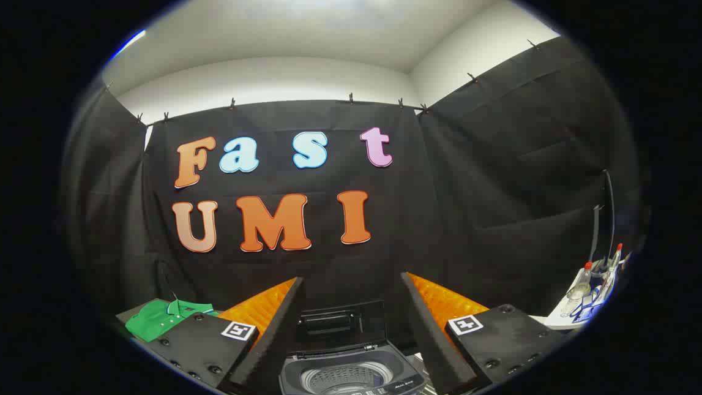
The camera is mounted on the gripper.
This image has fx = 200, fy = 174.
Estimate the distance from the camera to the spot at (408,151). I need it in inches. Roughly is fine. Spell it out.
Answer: Forty-nine inches
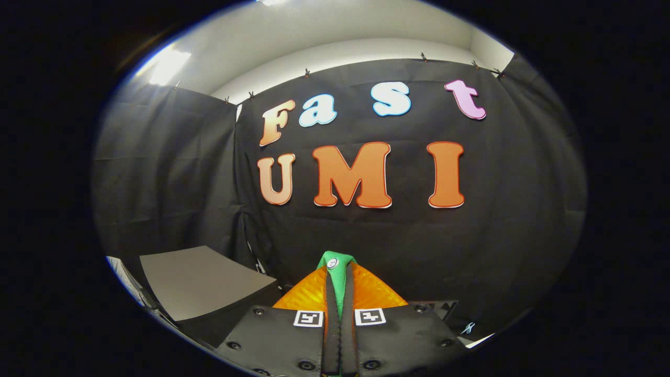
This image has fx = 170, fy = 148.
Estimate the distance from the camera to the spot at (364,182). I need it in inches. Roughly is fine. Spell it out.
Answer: Twenty-nine inches
